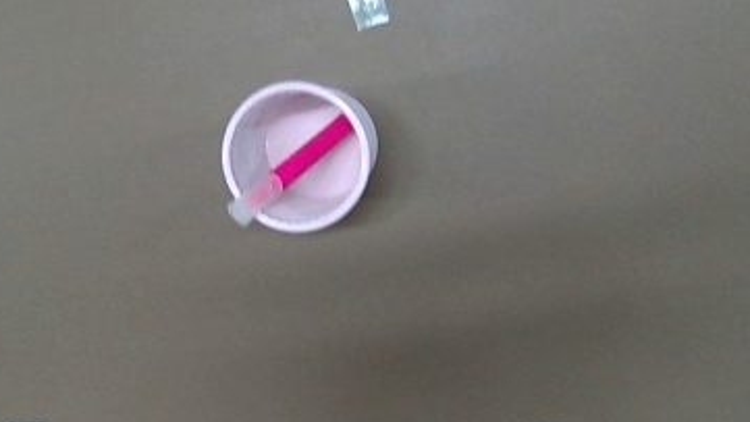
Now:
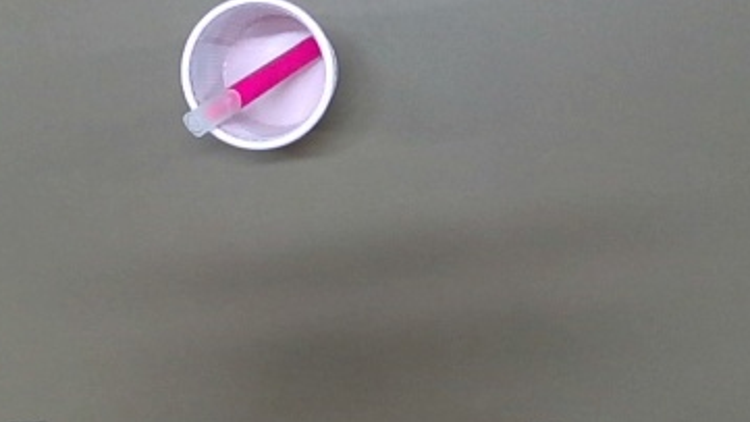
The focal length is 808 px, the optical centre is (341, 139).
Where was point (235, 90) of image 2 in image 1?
[276, 175]
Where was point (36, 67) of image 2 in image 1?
[88, 159]
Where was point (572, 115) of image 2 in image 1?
[617, 165]
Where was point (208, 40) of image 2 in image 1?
[247, 126]
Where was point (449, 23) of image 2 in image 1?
[484, 84]
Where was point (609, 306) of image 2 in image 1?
[674, 356]
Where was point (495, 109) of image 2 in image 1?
[538, 165]
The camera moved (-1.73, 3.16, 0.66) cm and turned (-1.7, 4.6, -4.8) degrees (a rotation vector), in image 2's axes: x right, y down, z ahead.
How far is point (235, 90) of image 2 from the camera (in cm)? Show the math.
Match in image 1: (276, 175)
Lens distortion: small
Corrected for the turn = (276, 175) rotated by (1.7, -4.6, 4.8) degrees = (208, 143)
Parallax in y = 143 - 90 = 53 px
Pixels from centre = 143 - 139 = 4 px
Depth = (focal length · move down - pixels from centre · move ahead) / parallax = (808 · 3.16 - 4 · 0.66) / 53 = (2553.28 - 2.64) / 53 = 2550.64 / 53 = 48.1 cm
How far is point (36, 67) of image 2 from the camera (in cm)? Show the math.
Match in image 1: (88, 159)
Lens distortion: small
Corrected for the turn = (88, 159) rotated by (1.7, -4.6, 4.8) degrees = (15, 111)
Parallax in y = 111 - 67 = 44 px
Pixels from centre = 111 - 139 = -28 px
Depth = (focal length · move down - pixels from centre · move ahead) / parallax = (808 · 3.16 - (-28) · 0.66) / 44 = (2553.28 - (-18.48)) / 44 = 2571.76 / 44 = 58.4 cm
